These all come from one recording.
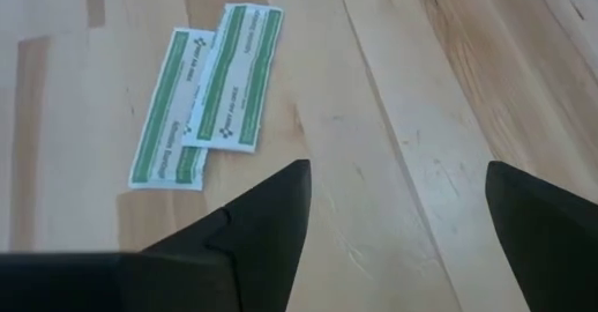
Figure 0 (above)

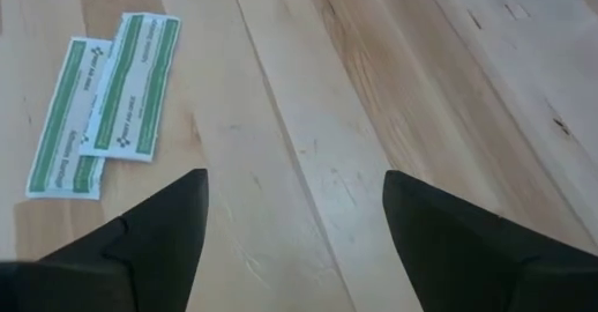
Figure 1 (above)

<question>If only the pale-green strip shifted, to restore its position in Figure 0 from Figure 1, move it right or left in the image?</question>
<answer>right</answer>
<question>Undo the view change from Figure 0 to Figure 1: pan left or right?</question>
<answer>left</answer>
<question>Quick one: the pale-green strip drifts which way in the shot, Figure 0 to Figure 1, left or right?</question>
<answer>left</answer>
